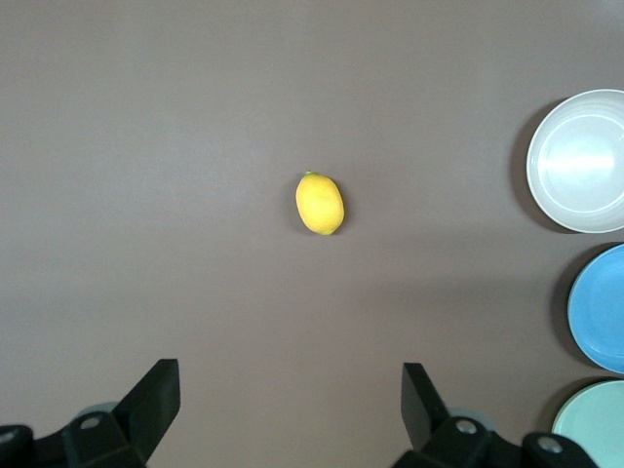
**Question:** Q: lateral offset of the lemon from the end effector's fingertips. (Unit: centimeters)
**Answer:** 1.5cm right

**Question:** What's the image-vertical offset of the lemon from the gripper's line in the wrist camera (centimeters)?
**Answer:** 8.2cm up

